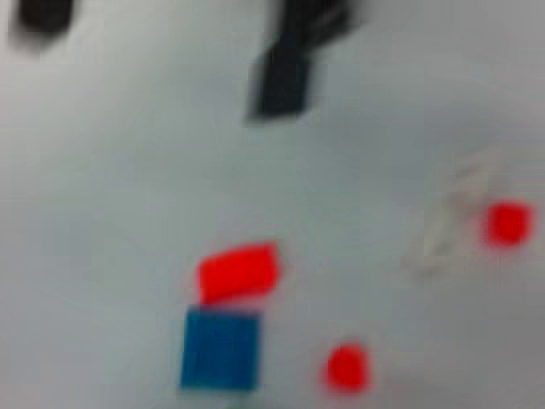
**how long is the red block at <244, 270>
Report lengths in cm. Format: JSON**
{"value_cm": 3.8}

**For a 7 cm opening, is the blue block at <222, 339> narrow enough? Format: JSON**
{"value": true}

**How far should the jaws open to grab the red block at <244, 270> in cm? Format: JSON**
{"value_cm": 2.2}

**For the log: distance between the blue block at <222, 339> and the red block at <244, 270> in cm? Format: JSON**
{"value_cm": 3.3}

